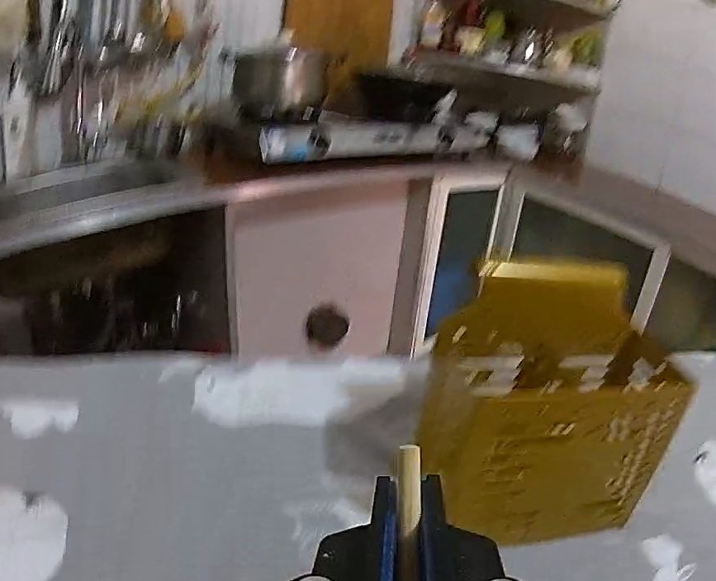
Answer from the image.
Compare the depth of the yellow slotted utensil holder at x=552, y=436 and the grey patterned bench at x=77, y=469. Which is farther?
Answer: the grey patterned bench
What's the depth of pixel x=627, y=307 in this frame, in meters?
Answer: Its depth is about 1.280 m.
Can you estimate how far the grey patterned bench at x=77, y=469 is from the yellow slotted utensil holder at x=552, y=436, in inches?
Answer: Just about 12.5 in.
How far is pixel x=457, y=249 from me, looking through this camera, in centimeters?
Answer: That's 152.0 cm.
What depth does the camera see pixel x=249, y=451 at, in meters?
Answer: Depth: 0.347 m.
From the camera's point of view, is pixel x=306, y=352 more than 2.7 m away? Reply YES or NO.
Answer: NO
